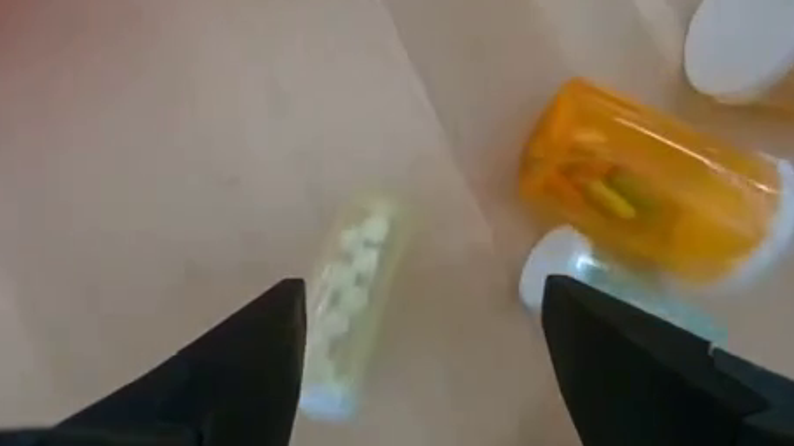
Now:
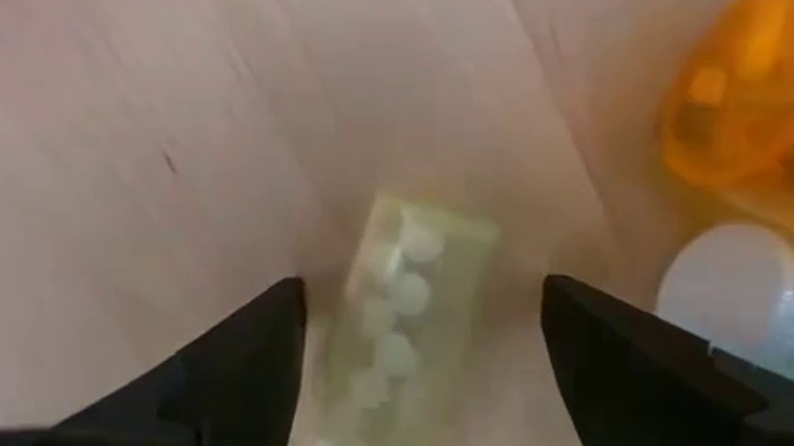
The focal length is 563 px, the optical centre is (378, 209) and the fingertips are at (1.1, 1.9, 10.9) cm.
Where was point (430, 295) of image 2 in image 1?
[378, 262]
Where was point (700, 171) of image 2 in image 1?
[538, 194]
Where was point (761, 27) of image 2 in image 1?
[561, 120]
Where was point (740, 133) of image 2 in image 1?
[556, 174]
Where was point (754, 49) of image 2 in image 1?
[557, 130]
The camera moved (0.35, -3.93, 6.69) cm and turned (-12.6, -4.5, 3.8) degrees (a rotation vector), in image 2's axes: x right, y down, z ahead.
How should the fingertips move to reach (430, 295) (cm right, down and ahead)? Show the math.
Match in image 1: (378, 262)
Lens distortion: small
With the camera's turn undone = (378, 262) rotated by (12.6, 4.5, -3.8) degrees = (422, 136)
Shift in y = 136 − 295 = -159 px
Pixels from centre = 136 − 209 = -73 px
Depth = (focal length × move down − pixels from centre × move ahead) ÷ shift = (563 × (-3.93) − (-73) × 6.69) ÷ (-159) = (-2212.59 − (-488.37)) ÷ (-159) = -1724.22 ÷ (-159) = 10.8 cm
Right of the camera = (x − centre x) × depth ÷ focal length = (430 − 378) × 10.8 ÷ 563 = 1.0 cm
Down from the camera = (y − centre y) × depth ÷ focal length = (295 − 209) × 10.8 ÷ 563 = 1.6 cm
From the fingertips = (right, down, depth) − fingertips = (1.0, 1.6, 10.8) − (1.1, 1.9, 10.9) = (-0.1, -0.3, -0.1) cm
If I closed now, would that point be between the fingertips? yes
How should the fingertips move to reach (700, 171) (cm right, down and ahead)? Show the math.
Match in image 1: (538, 194)
Lens distortion: small
With the camera's turn undone = (538, 194) rotated by (12.6, 4.5, -3.8) degrees = (588, 52)
Shift in y = 52 − 171 = -119 px
Pixels from centre = 52 − 209 = -157 px
Depth = (focal length × move down − pixels from centre × move ahead) ÷ shift = (563 × (-3.93) − (-157) × 6.69) ÷ (-119) = (-2212.59 − (-1050.33)) ÷ (-119) = -1162.26 ÷ (-119) = 9.8 cm
Right of the camera = (x − centre x) × depth ÷ focal length = (700 − 378) × 9.8 ÷ 563 = 5.6 cm
Down from the camera = (y − centre y) × depth ÷ focal length = (171 − 209) × 9.8 ÷ 563 = -0.7 cm
From the fingertips = (right, down, depth) − fingertips = (5.6, -0.7, 9.8) − (1.1, 1.9, 10.9) = (4.5, -2.6, -1.1) cm
If I closed now, would that point be between the fingertips? no
